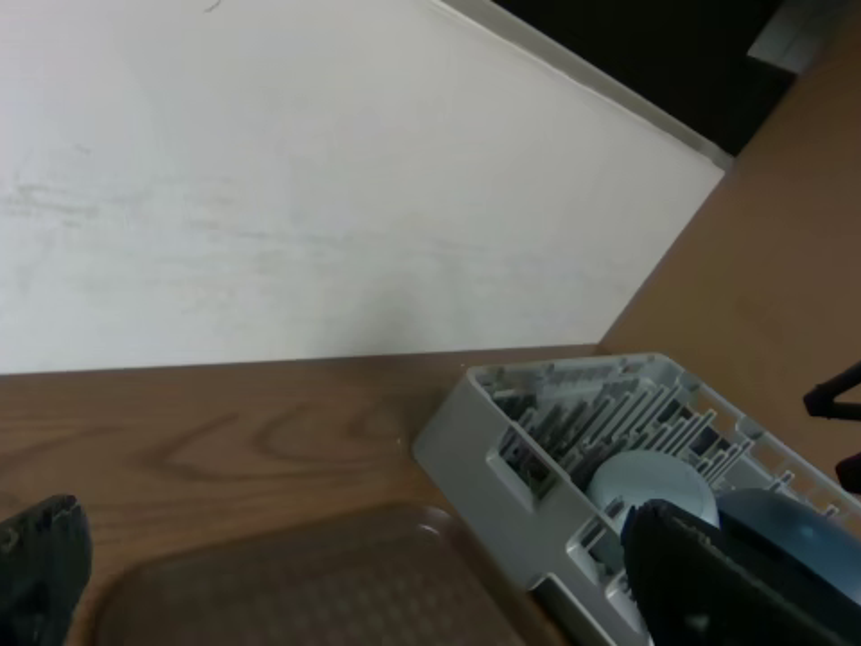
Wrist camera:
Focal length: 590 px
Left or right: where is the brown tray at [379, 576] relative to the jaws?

Right.

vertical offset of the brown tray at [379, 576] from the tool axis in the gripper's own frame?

Down 286mm.

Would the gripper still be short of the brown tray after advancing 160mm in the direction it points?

Yes.

